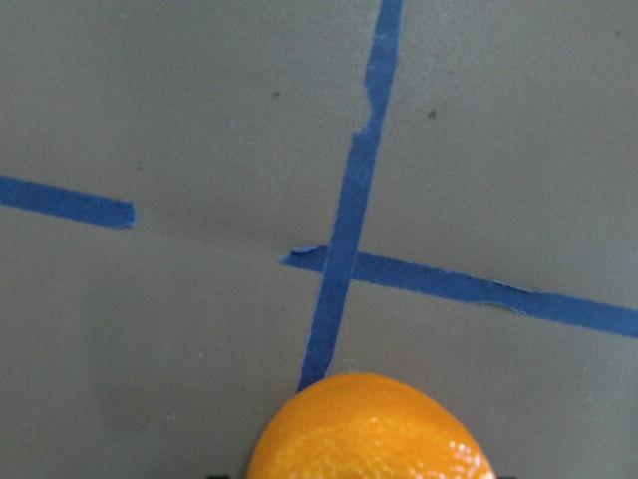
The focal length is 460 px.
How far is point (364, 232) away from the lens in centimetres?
16.1

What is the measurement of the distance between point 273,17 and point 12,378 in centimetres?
15.3

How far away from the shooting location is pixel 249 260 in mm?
160

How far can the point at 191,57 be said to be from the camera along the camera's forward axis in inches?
6.29

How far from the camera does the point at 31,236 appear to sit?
0.157m

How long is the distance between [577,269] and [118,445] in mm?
172

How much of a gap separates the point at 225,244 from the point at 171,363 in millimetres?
45

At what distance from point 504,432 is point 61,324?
159mm

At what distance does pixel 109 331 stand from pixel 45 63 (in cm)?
9.5

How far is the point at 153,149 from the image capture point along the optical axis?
0.159 metres

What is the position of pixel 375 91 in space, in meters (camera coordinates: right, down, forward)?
(0.019, -0.052, 0.162)

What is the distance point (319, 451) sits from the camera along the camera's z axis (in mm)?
116

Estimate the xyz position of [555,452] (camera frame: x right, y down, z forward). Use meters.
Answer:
(0.084, 0.076, 0.163)

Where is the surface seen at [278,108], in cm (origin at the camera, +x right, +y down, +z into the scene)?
(-1.5, -4.5, 16.1)

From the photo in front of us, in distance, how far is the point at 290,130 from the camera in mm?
161

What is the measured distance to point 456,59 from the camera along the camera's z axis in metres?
0.163

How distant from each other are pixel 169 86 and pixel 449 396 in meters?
0.146

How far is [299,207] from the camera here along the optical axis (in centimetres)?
16.1
